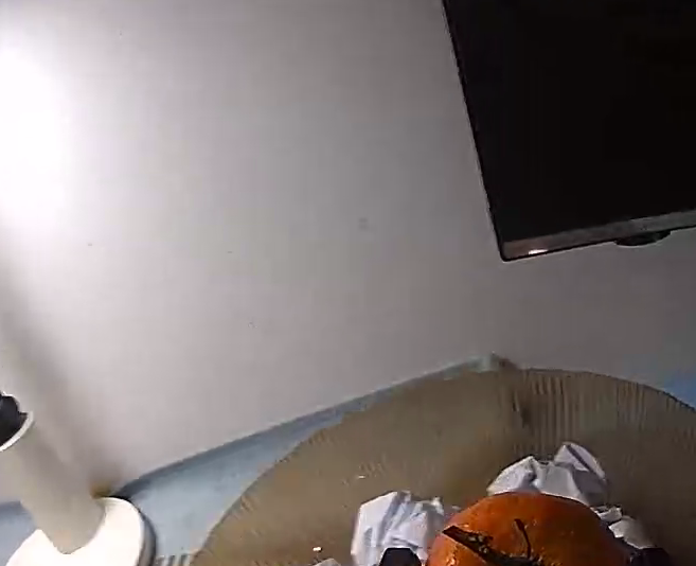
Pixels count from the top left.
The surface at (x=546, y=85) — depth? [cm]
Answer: The camera is 23.8 centimetres from the surface at (x=546, y=85).
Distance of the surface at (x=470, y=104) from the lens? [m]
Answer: That's 0.248 metres.
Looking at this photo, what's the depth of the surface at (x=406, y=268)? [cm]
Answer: The camera is 39.8 centimetres from the surface at (x=406, y=268).
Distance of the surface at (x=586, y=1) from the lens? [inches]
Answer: Roughly 8.7 inches from the viewpoint.
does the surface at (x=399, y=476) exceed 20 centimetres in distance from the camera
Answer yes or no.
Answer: Yes
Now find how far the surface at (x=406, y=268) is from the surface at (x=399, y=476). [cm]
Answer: 12.5 centimetres
